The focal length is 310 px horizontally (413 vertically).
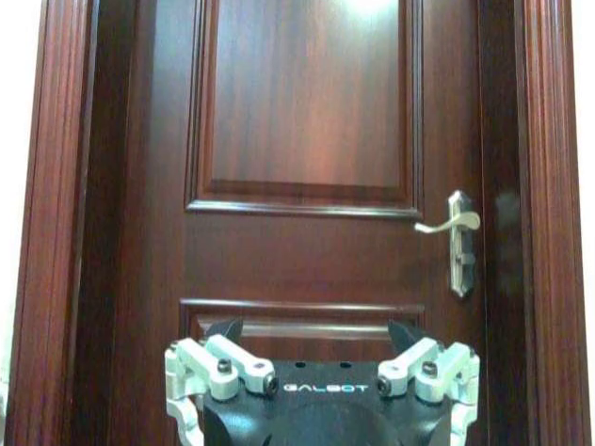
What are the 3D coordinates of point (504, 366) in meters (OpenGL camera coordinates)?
(0.344, -0.179, -0.505)

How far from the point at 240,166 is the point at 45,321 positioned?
34.0 centimetres

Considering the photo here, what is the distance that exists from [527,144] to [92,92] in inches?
26.94

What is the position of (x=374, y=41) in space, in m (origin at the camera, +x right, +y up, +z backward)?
(0.149, 0.263, -0.596)

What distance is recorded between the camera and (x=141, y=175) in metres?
0.564

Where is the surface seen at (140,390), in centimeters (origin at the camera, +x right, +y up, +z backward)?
(-27.3, -21.9, -53.7)

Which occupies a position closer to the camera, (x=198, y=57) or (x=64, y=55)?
(x=64, y=55)

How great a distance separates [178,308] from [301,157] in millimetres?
302

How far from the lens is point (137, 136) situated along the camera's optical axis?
0.568 meters

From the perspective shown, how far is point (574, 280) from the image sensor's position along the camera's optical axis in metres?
0.452

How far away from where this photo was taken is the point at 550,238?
461 mm

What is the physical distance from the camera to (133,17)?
1.876ft

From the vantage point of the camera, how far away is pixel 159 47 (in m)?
0.583

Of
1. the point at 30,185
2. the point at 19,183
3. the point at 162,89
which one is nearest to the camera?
the point at 30,185

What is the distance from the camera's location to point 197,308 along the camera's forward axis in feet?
1.808

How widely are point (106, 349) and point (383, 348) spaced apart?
1.569 ft

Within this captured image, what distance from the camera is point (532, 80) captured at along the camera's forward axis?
486mm

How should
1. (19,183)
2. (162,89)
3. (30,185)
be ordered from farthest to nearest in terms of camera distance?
(162,89)
(19,183)
(30,185)

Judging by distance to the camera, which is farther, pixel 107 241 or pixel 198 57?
pixel 198 57

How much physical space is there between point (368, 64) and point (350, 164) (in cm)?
15.2

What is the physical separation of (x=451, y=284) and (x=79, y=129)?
2.121 feet

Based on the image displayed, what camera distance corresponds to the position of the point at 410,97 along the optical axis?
0.590 meters

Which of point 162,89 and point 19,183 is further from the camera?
point 162,89
